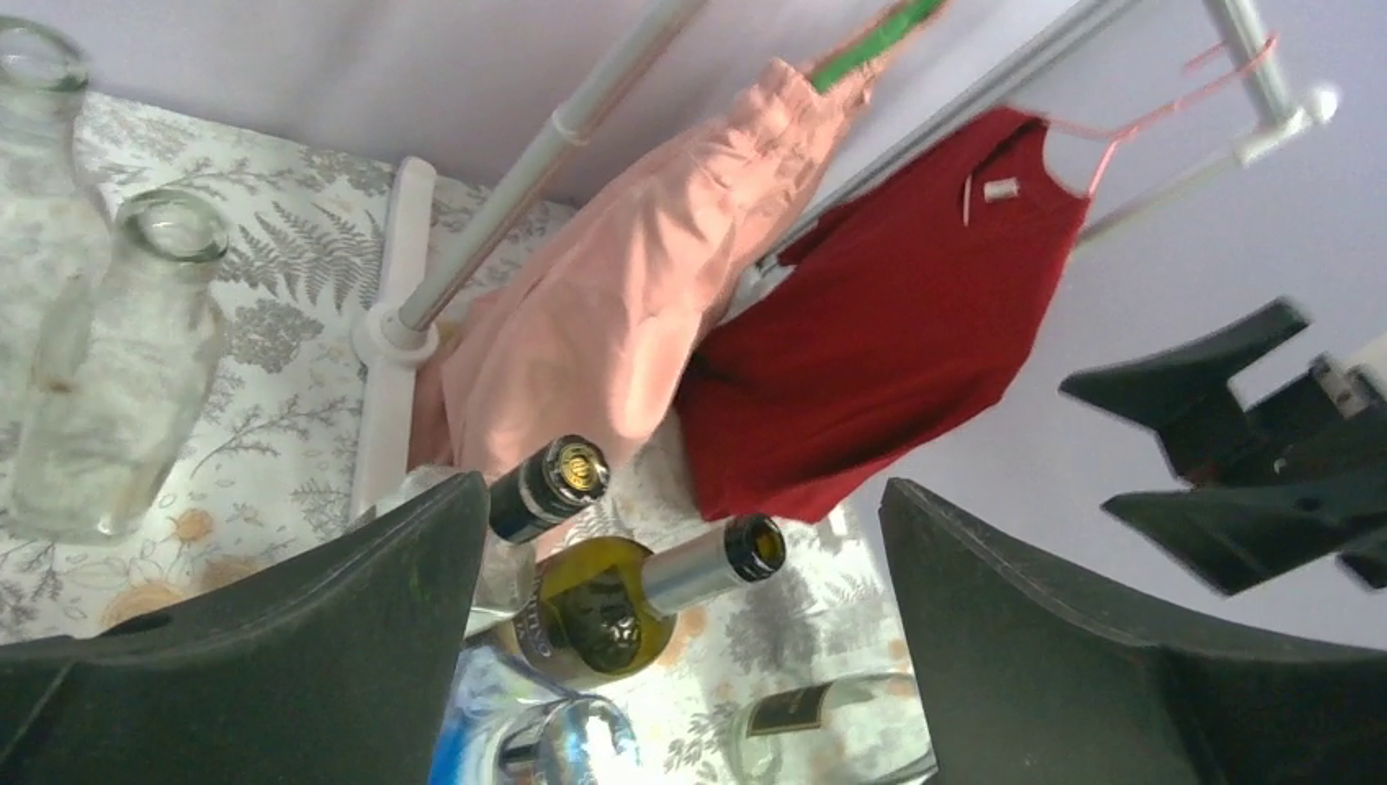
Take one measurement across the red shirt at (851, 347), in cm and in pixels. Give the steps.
Real size ≈ 40.8 cm
Edge pixels: (689, 455), (1080, 196)
Size in the image = √((1080 - 689)² + (455 - 196)²) = 469 px
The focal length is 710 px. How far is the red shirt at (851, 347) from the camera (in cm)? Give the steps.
Depth = focal length × real size / size in the image = 710 × 40.8 / 469 = 61.8 cm
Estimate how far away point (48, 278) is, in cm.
26.1
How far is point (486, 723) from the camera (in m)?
0.202
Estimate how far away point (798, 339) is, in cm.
65.6
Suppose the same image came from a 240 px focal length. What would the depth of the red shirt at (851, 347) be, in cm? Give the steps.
Depth = focal length × real size / size in the image = 240 × 40.8 / 469 = 20.9 cm
